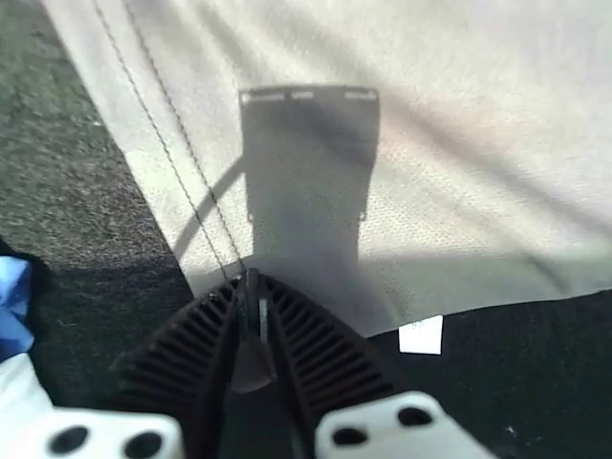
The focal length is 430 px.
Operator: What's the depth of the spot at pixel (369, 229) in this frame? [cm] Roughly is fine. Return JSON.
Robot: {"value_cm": 16}
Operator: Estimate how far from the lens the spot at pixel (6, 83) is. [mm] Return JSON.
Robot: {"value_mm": 134}
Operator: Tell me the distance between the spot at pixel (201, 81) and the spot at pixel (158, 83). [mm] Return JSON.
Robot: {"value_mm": 13}
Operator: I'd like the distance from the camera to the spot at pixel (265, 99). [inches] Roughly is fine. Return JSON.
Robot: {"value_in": 5}
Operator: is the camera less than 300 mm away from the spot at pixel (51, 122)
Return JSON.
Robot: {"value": true}
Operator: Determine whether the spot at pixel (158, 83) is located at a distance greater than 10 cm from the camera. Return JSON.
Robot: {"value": true}
